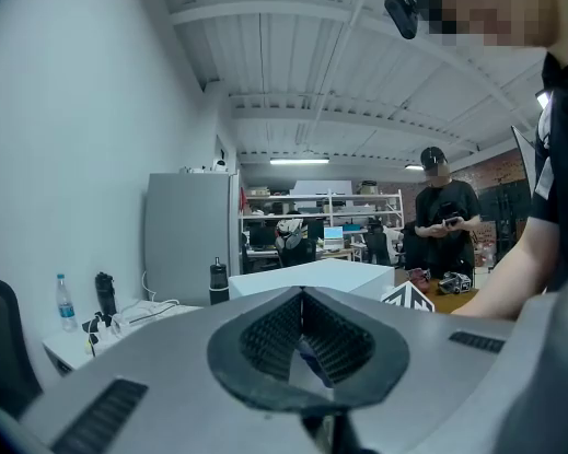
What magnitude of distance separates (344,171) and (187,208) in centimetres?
394.6

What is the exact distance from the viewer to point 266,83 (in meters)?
1.61

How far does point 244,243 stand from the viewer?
233.5 centimetres

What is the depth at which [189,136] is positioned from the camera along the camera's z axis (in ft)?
4.58

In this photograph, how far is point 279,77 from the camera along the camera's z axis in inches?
59.47

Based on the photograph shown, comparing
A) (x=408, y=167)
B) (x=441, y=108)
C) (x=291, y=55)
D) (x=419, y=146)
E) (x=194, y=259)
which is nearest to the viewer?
(x=194, y=259)

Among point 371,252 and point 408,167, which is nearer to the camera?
point 371,252

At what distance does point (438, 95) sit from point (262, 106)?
2.63 metres

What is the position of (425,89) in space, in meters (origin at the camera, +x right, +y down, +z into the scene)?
(1.875, -1.816, 1.297)

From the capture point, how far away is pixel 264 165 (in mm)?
3971

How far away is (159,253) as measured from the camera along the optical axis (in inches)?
33.06

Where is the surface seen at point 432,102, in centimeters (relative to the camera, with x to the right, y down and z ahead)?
(221.3, -182.6, 148.5)

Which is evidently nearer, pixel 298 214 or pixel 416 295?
pixel 416 295

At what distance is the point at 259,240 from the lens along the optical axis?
10.955 feet

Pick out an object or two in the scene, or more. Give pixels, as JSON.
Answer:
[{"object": "person", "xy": [440, 221]}]

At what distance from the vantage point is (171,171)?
1.19 metres

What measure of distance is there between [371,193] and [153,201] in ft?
13.27

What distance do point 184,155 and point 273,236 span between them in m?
2.27
